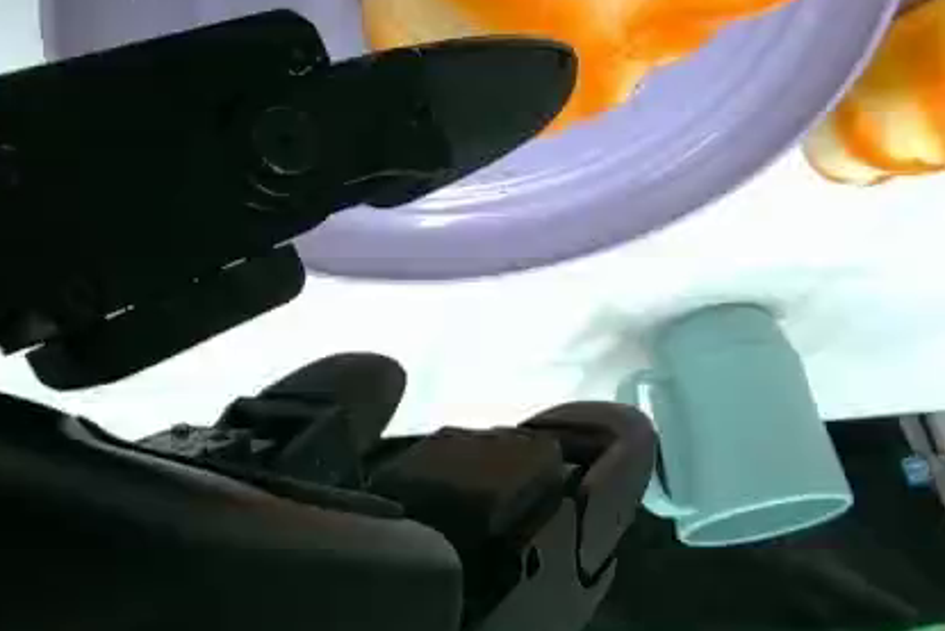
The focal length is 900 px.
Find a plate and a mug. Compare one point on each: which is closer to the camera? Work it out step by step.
Plate: pixel (504, 228), depth: about 29.6 cm
Mug: pixel (732, 433), depth: about 38.9 cm
Comparison: 29.6 < 38.9
Closer to the camera: plate
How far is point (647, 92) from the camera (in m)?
0.260
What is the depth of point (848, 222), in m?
0.358
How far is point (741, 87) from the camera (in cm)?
25.5
